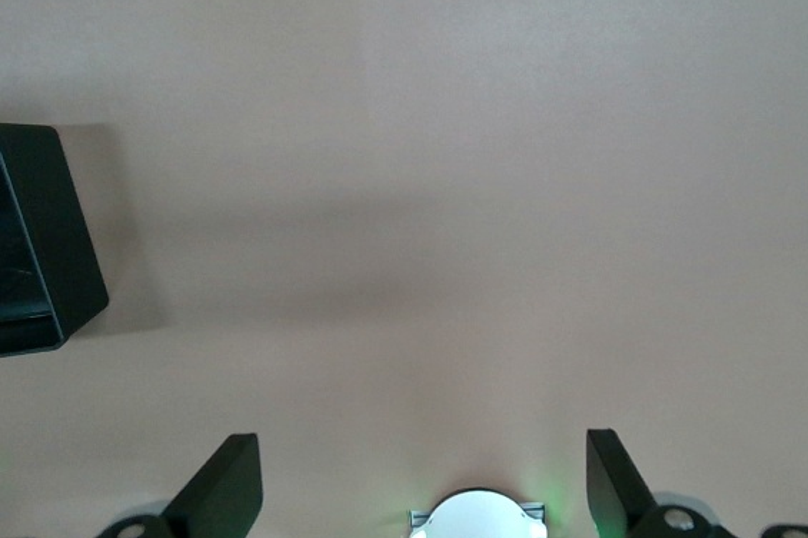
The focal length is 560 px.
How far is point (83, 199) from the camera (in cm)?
64.1
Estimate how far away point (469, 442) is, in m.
0.729
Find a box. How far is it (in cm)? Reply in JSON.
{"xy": [43, 239], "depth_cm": 55.0}
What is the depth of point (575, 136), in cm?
63.2
